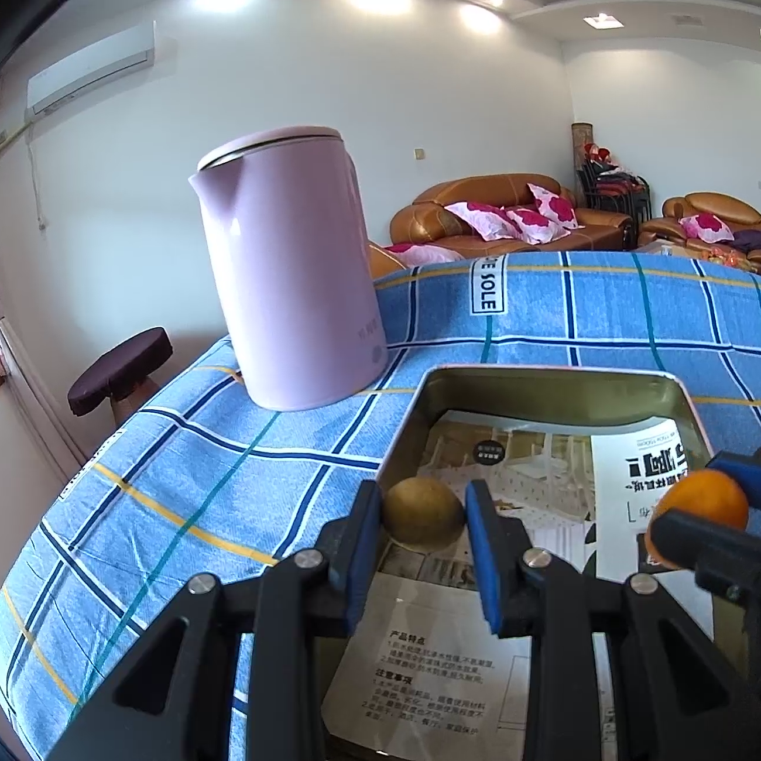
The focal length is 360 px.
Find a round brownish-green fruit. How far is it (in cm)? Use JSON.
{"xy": [425, 514], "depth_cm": 10.9}
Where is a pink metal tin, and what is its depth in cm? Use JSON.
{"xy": [550, 384], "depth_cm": 19.3}
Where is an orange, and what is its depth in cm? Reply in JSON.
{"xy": [703, 502], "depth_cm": 8.3}
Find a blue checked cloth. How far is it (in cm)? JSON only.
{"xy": [199, 469], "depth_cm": 22.1}
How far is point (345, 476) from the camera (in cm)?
20.8
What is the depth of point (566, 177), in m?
3.19
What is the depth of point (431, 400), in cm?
20.8
